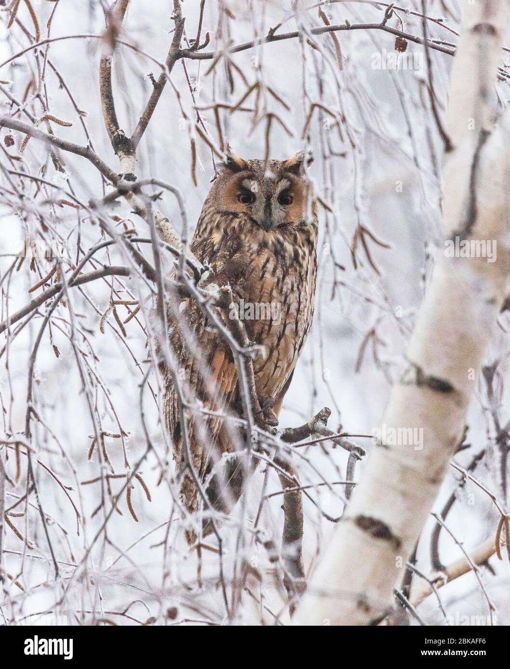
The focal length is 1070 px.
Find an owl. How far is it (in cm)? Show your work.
Location: (265, 305)
Endpoints: (190, 540), (279, 160)
Apparent span = √((279 − 190)² + (540 − 160)²) = 390 px
Real span ≈ 34.0 cm
Depth = focal length × real span ÷ apparent span = 1070 × 34.0 ÷ 390 = 93.3 cm
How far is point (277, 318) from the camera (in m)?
0.930
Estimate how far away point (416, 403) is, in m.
0.560
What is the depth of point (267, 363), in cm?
94.3
